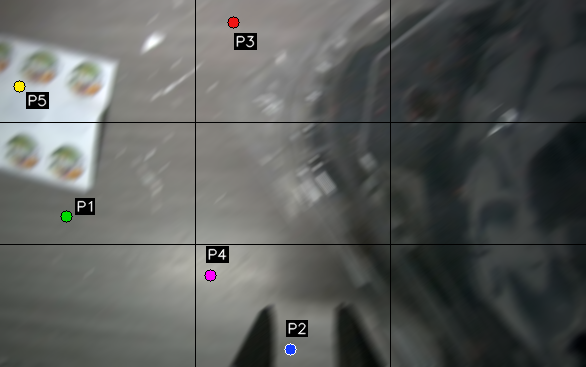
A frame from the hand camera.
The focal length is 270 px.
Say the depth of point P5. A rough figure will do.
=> 17 cm.
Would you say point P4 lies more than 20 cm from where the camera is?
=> No.
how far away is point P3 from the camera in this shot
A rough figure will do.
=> 15 cm.
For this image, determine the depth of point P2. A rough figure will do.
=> 16 cm.
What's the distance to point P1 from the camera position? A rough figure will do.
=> 17 cm.
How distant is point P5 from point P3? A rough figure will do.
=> 13 cm.
